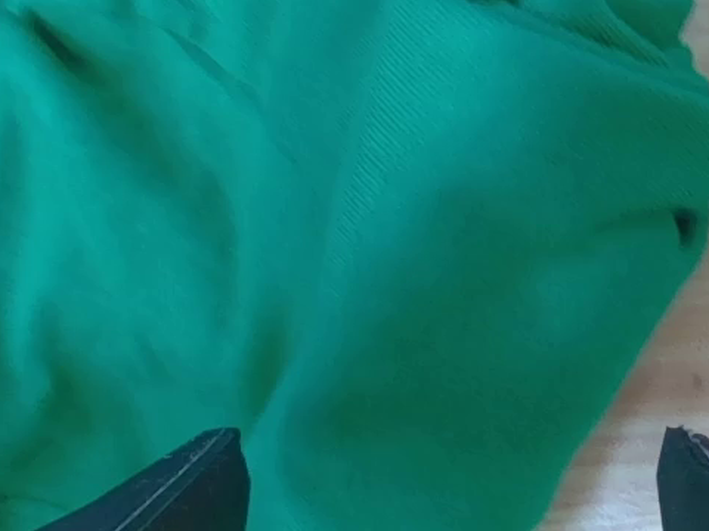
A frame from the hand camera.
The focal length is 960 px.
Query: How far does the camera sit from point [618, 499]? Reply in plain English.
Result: The depth of point [618, 499] is 19 cm.
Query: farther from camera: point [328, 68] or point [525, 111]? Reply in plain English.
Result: Measured from the camera, the farther of point [328, 68] and point [525, 111] is point [328, 68].
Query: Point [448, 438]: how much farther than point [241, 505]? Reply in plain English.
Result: The distance from the camera to point [448, 438] exceeds that to point [241, 505] by 3 cm.
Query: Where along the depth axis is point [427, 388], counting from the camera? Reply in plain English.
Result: The distance from the camera to point [427, 388] comes out to 18 cm.
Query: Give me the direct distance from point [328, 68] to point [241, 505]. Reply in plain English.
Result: Taking depth into account, point [328, 68] and point [241, 505] are 10 cm apart.
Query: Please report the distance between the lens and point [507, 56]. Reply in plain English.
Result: The camera sees point [507, 56] at a depth of 16 cm.
